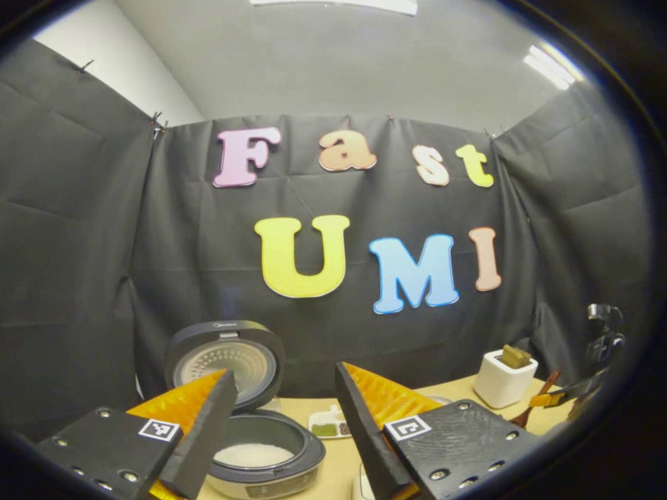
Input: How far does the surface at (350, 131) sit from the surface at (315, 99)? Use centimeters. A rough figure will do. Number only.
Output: 183
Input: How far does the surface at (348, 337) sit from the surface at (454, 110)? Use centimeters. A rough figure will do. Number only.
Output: 301
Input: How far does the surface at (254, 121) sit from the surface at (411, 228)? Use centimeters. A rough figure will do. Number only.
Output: 102
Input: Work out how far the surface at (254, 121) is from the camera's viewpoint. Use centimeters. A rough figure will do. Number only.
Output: 111
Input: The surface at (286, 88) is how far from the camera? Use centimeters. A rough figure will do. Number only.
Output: 218
